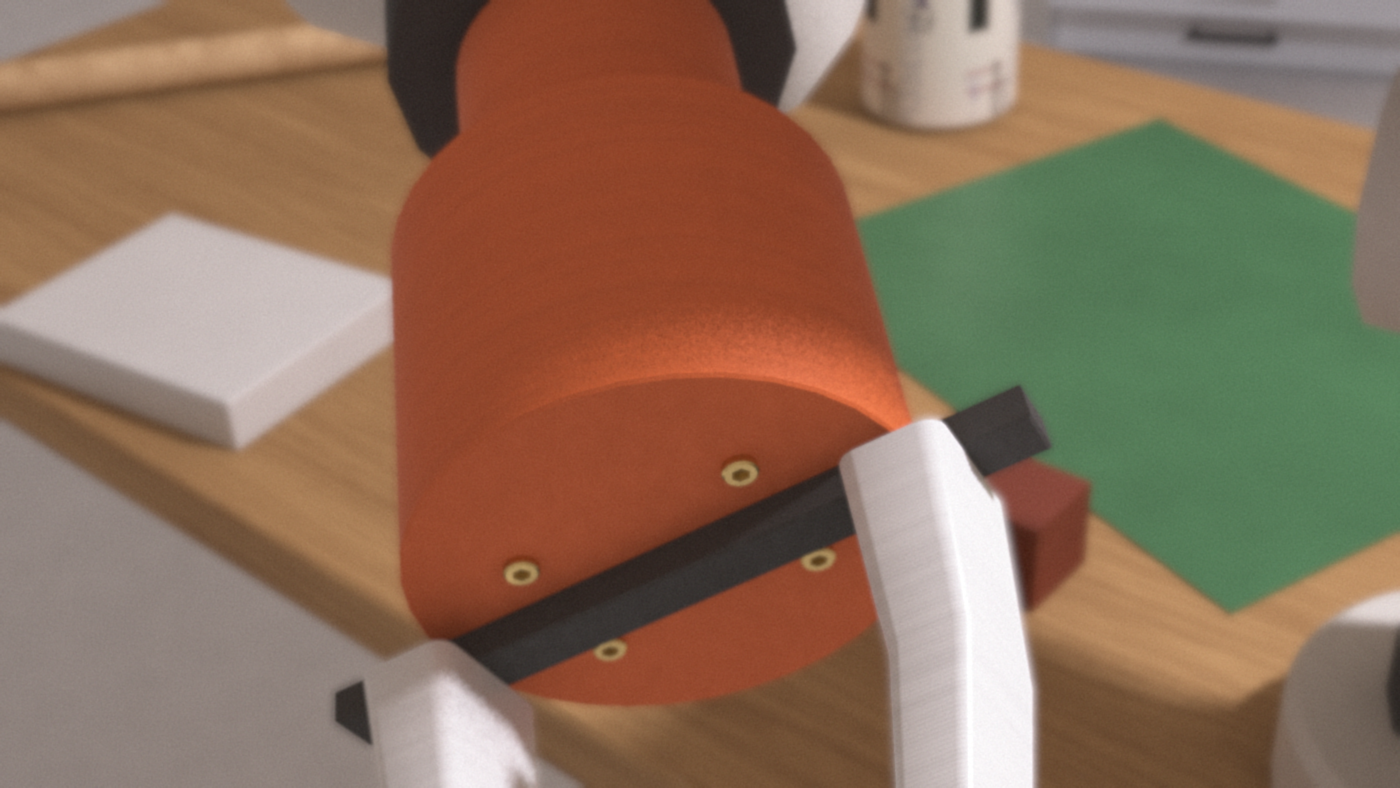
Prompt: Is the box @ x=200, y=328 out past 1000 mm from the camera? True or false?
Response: false

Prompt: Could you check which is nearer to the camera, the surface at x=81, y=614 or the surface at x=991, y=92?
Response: surface at x=991, y=92

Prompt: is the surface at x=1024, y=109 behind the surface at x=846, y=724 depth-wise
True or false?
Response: true

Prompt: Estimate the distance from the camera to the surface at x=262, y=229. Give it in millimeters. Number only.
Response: 839

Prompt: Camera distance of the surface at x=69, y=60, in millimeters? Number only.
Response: 961

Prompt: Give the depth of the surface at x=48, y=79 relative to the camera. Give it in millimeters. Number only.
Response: 956

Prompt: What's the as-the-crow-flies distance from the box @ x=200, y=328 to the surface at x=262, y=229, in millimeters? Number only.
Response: 128

